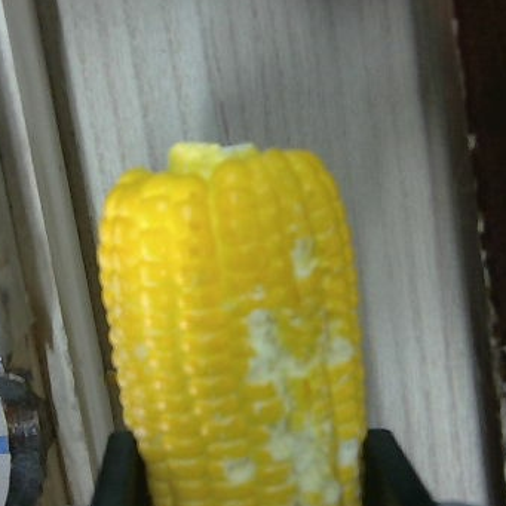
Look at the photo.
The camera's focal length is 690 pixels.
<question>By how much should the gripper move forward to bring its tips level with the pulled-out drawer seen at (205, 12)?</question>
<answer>It's 0.086 metres.</answer>
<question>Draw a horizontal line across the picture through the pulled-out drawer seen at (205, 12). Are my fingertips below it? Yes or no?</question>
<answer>Yes.</answer>
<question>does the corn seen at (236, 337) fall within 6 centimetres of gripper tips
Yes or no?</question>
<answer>yes</answer>
